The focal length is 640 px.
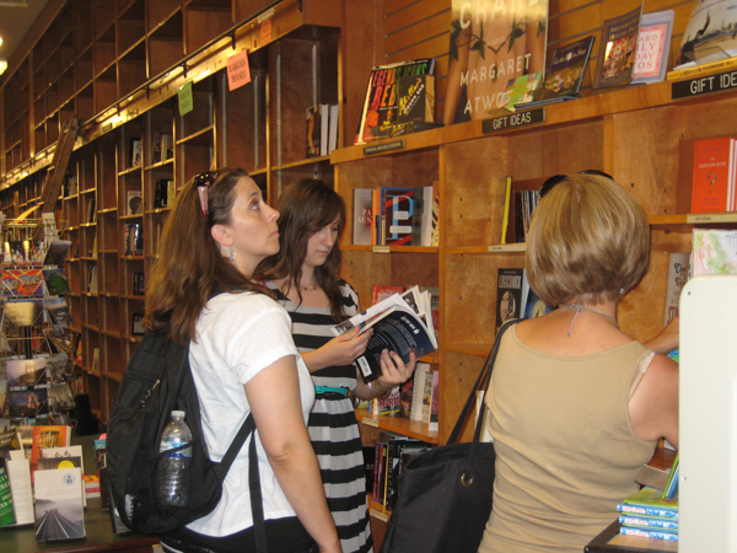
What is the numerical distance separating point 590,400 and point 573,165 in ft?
4.85

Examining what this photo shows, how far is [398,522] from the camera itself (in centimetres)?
128

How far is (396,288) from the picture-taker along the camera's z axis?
2.98 meters

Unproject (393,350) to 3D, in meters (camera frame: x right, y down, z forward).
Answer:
(0.08, 0.25, 2.15)

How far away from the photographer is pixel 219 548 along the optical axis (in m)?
1.38

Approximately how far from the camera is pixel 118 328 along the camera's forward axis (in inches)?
283

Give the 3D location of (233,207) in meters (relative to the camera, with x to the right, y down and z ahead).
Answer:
(-0.34, -0.18, 1.63)

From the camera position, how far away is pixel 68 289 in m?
3.37

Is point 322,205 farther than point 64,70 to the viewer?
No

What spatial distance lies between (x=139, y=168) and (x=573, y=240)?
5.85 metres

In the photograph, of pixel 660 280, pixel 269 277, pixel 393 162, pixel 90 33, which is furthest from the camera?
pixel 90 33

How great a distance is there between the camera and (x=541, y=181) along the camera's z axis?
2.39 m

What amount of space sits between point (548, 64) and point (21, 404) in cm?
264

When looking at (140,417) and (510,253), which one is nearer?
(140,417)

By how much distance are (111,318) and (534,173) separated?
5995 millimetres

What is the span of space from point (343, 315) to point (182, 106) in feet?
8.59

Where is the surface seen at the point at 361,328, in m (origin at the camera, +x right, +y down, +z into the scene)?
(-0.02, 0.17, 2.05)

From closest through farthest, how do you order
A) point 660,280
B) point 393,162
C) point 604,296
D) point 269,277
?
1. point 604,296
2. point 660,280
3. point 269,277
4. point 393,162

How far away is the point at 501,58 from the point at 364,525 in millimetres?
1795

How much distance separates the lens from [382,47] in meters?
3.28

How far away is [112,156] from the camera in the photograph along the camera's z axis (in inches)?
290

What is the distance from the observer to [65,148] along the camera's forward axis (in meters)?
6.87

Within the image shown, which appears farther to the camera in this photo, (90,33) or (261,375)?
(90,33)
